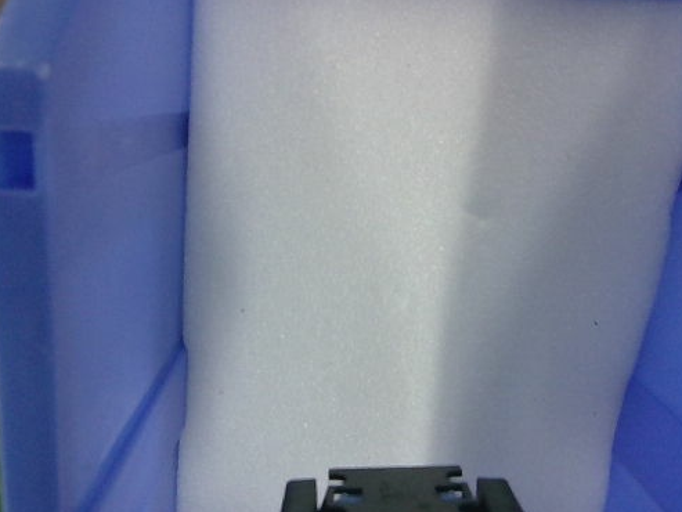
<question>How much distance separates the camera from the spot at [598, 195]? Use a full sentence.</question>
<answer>The range from the camera to the spot at [598, 195] is 9.0 in.</answer>
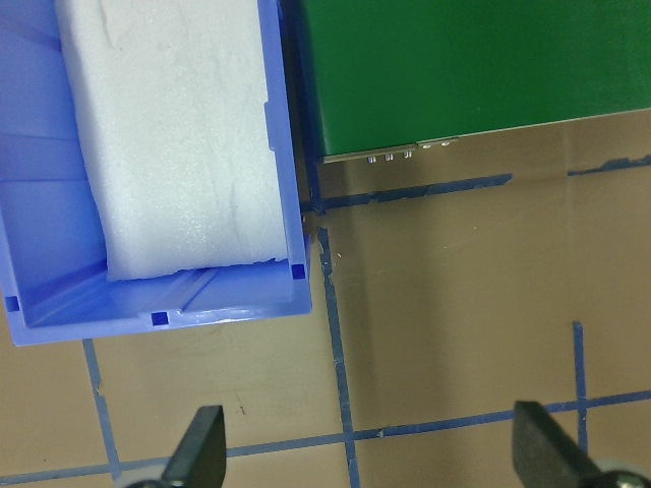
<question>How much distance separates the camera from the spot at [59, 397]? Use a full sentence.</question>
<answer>The range from the camera to the spot at [59, 397] is 18.3 in.</answer>
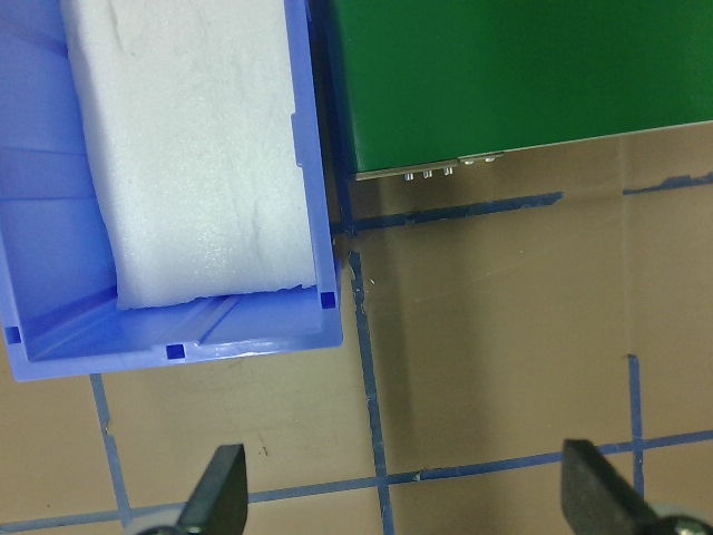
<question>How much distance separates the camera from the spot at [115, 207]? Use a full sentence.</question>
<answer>The range from the camera to the spot at [115, 207] is 15.7 in.</answer>
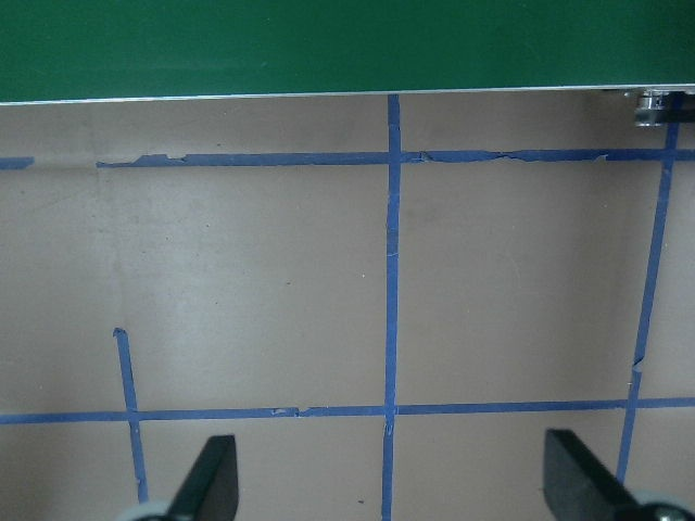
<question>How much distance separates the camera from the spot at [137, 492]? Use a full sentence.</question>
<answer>The range from the camera to the spot at [137, 492] is 19.8 in.</answer>
